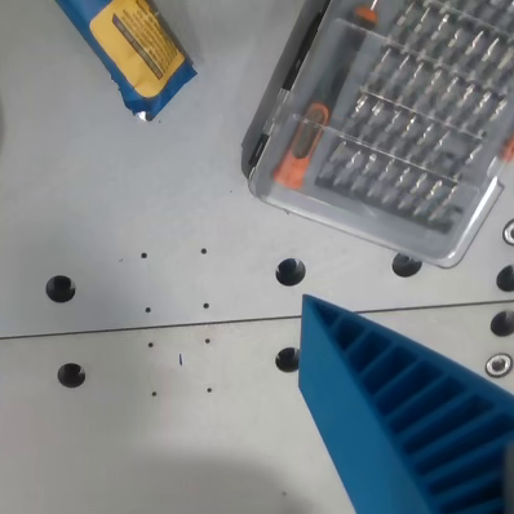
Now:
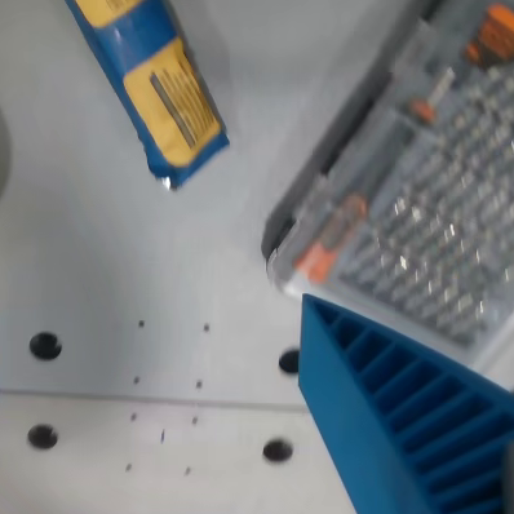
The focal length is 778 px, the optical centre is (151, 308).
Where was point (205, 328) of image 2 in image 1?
[203, 251]
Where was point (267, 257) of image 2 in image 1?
[248, 174]
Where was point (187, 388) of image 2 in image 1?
[196, 310]
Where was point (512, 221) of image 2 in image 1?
[468, 105]
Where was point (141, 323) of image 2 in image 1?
[143, 255]
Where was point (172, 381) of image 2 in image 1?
[180, 306]
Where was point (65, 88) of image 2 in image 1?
[41, 45]
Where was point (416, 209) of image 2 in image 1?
[376, 107]
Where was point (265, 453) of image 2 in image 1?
[278, 365]
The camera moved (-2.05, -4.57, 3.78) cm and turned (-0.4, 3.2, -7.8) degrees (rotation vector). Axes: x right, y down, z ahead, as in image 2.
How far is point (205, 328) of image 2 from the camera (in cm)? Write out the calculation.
In image 1: (203, 251)
Lens distortion: small
Without the rotation = (203, 251) rotated by (0.4, -3.2, 7.8) degrees = (167, 250)
Shift in y = 250 - 328 = -78 px
Pixels from centre = 250 - 308 = -58 px
Depth = (focal length × move down - pixels from centre × move ahead) / shift = (778 × (-4.57) - (-58) × 3.78) / (-78) = (-3555.46 - (-219.24)) / (-78) = -3336.22 / (-78) = 42.8 cm
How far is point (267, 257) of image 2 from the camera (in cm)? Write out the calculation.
In image 1: (248, 174)
Lens distortion: small
Without the rotation = (248, 174) rotated by (0.4, -3.2, 7.8) degrees = (222, 181)
Shift in y = 181 - 257 = -76 px
Pixels from centre = 181 - 308 = -127 px
Depth = (focal length × move down - pixels from centre × move ahead) / shift = (778 × (-4.57) - (-127) × 3.78) / (-76) = (-3555.46 - (-480.06)) / (-76) = -3075.4 / (-76) = 40.5 cm
